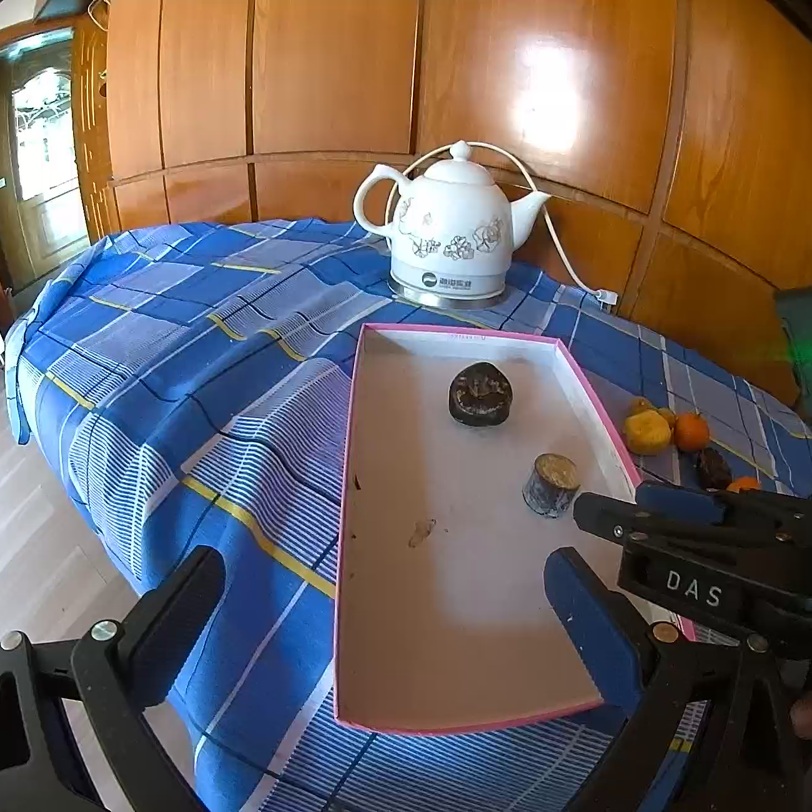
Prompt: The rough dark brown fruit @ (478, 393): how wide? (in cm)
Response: 4.6 cm

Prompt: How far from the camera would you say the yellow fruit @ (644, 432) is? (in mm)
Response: 264 mm

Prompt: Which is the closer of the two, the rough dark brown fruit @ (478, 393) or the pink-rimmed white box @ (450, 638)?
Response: the pink-rimmed white box

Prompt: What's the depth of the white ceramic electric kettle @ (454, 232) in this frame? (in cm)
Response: 36.4 cm

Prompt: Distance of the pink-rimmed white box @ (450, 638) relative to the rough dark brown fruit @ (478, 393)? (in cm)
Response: 16.7 cm

